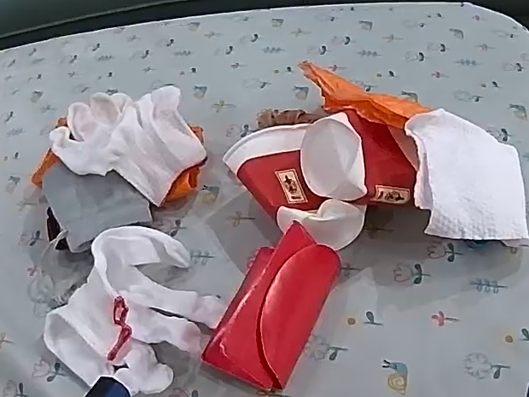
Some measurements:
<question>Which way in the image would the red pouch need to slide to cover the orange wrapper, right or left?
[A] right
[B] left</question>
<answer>[A] right</answer>
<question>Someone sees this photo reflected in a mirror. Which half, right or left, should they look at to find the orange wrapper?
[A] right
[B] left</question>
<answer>[B] left</answer>
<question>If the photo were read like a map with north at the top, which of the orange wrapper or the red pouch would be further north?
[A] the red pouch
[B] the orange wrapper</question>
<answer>[B] the orange wrapper</answer>
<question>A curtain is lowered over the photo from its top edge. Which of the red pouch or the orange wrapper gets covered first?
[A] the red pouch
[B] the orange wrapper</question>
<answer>[B] the orange wrapper</answer>
